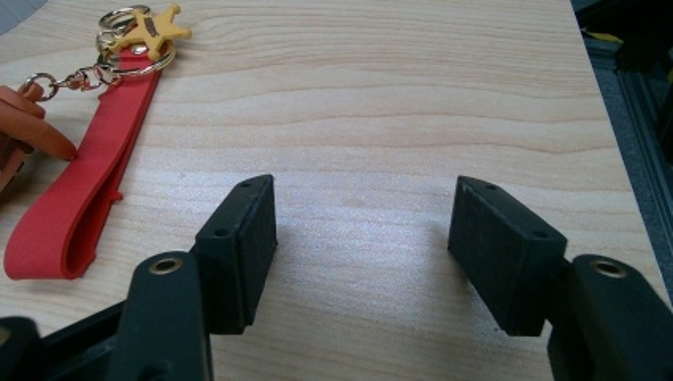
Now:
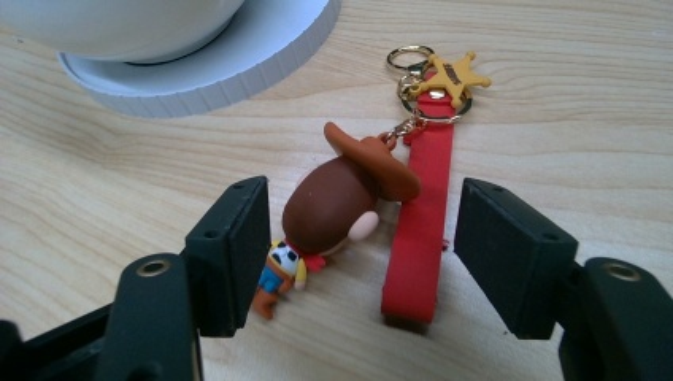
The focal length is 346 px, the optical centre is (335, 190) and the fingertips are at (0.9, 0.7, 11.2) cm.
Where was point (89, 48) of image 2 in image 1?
out of view
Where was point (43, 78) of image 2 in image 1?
out of view
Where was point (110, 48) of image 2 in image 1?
out of view
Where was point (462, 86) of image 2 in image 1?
[160, 38]
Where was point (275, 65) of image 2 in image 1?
out of view
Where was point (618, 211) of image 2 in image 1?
[297, 142]
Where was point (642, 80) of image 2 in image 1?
[342, 26]
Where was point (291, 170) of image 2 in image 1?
out of view
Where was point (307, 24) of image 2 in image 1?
out of view
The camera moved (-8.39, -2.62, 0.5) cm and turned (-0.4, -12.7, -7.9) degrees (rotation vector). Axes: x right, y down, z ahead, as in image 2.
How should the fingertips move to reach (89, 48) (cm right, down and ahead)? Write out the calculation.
Same point in image 1: out of view, so can't triangulate
Depth by eye ≈ 14.1 cm
Right of the camera = (x - centre x) × depth / focal length = (89 - 335) × 14.1 / 346 = -10.0 cm
Down from the camera = (y - centre y) × depth / focal length = (48 - 190) × 14.1 / 346 = -5.8 cm
Offset = (right, down, depth) - fingertips = (-10.0, -5.8, 14.1) - (0.9, 0.7, 11.2) = (-10.9, -6.5, 2.9) cm
Would closing now pinch that exact spot? no
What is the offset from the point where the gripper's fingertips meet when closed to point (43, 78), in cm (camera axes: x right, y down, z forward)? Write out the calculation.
Same point in image 1: out of view, so can't triangulate
Depth by eye ≈ 20.5 cm
Right of the camera ≈ -17.5 cm
Down from the camera ≈ -6.7 cm
Offset = (right, down, depth) - fingertips = (-17.5, -6.7, 20.5) - (0.9, 0.7, 11.2) = (-18.4, -7.4, 9.3) cm
Would closing now pinch that exact spot? no
